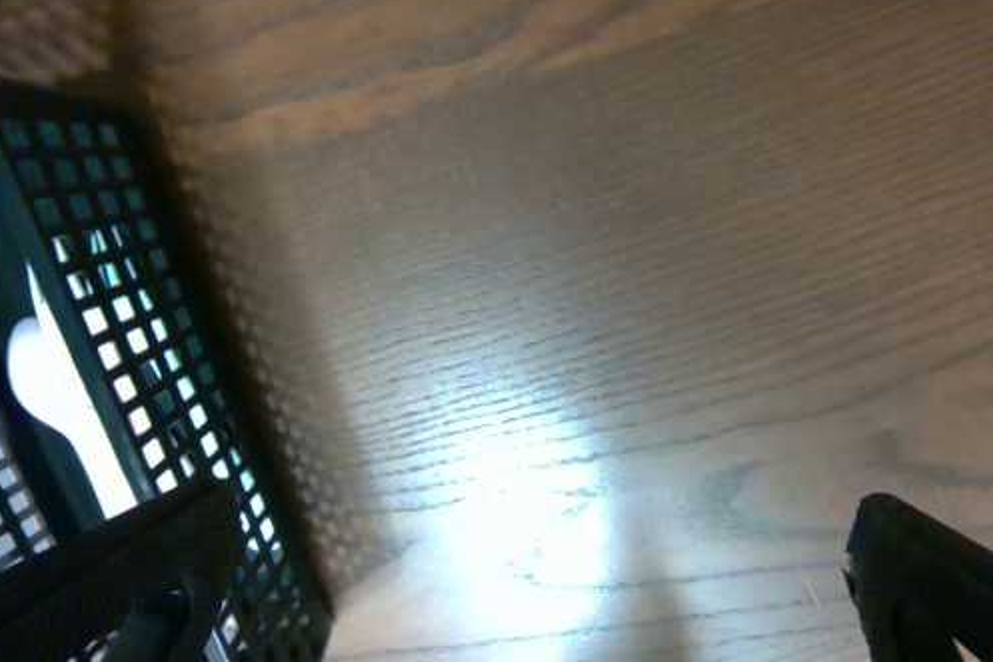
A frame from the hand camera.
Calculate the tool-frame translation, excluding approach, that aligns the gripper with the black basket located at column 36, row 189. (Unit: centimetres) Left: 15.3 cm, up: 2.1 cm
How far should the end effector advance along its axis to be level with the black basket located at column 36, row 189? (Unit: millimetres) 117 mm
